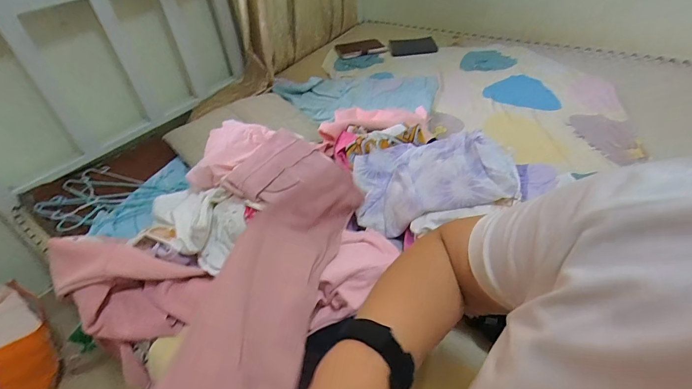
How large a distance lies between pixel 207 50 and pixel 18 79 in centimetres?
55.8

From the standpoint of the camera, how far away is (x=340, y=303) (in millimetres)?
579

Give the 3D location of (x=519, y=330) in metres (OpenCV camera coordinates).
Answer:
(0.115, 0.091, 0.237)

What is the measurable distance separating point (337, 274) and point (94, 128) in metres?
0.999

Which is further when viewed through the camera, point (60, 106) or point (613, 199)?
point (60, 106)

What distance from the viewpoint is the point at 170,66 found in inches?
48.29

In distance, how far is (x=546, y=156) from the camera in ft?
3.397

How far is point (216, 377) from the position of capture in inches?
16.32

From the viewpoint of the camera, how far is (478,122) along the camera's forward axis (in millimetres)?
1303

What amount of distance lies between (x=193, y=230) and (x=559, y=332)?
2.164 feet

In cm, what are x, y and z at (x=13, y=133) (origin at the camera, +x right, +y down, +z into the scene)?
(-91.5, -16.7, 97.7)

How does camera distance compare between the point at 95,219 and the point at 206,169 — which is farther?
the point at 95,219

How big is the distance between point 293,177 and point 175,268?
30.5 cm

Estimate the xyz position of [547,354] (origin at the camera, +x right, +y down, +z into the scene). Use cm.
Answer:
(11.9, 9.4, 21.0)

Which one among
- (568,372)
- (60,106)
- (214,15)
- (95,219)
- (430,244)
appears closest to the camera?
(568,372)

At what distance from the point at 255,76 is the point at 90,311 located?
0.984 meters

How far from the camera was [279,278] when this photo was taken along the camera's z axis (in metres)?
0.524

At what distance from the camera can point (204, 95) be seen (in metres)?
1.352

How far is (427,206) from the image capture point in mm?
613

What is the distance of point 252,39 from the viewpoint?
1.240 metres

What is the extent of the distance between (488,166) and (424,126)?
600 mm

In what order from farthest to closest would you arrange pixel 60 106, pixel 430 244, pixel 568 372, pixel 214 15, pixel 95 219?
pixel 214 15 → pixel 60 106 → pixel 95 219 → pixel 430 244 → pixel 568 372

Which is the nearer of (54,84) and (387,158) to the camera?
(387,158)
